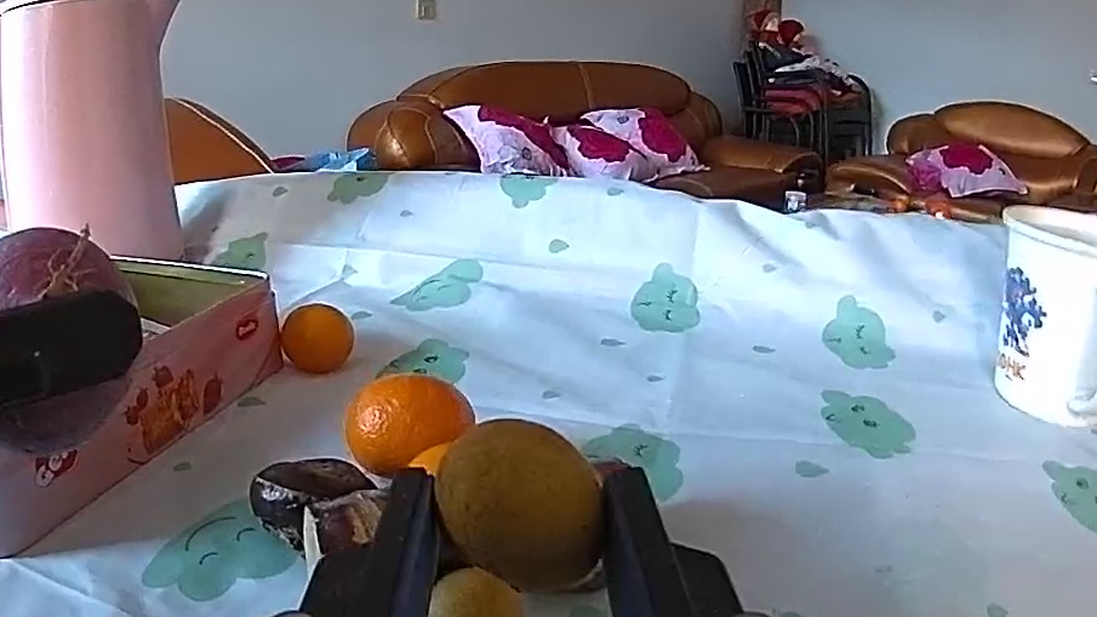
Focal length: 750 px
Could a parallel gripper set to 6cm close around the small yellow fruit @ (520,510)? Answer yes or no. Yes.
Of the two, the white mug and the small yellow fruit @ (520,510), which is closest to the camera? The small yellow fruit.
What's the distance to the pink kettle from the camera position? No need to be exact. 42cm.
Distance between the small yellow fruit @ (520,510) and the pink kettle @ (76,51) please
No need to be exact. 48cm.
